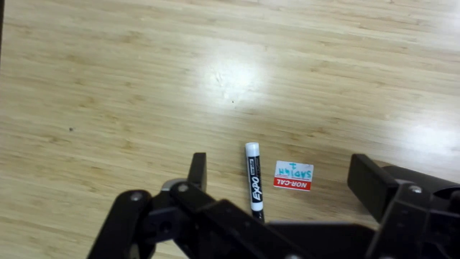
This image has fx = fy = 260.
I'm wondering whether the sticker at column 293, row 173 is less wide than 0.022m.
No.

